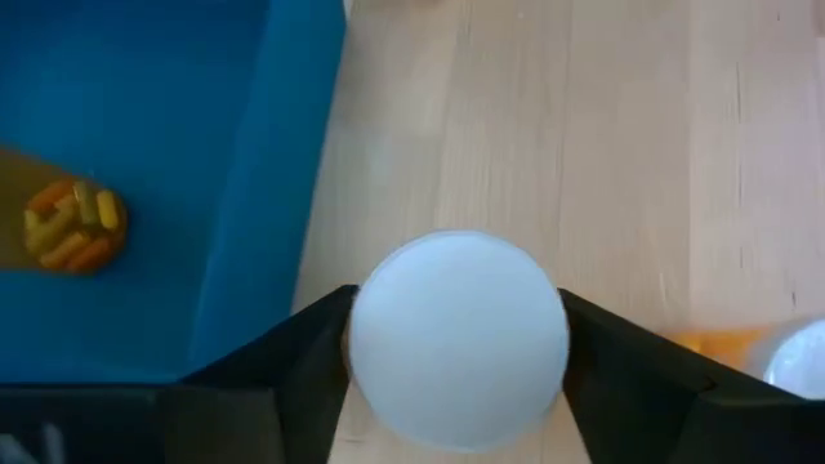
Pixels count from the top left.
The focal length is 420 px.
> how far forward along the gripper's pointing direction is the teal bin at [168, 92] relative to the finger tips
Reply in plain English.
Close to 95 mm.
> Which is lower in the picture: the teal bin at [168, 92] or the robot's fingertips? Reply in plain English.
In the picture, the robot's fingertips appear lower than the teal bin at [168, 92].
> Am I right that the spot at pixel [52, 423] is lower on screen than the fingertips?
Yes.
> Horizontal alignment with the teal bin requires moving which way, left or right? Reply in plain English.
Pretty sure it's left.
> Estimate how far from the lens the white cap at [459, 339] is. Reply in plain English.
Estimated at 82 mm.
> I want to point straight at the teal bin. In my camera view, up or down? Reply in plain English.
Camera frame says up.
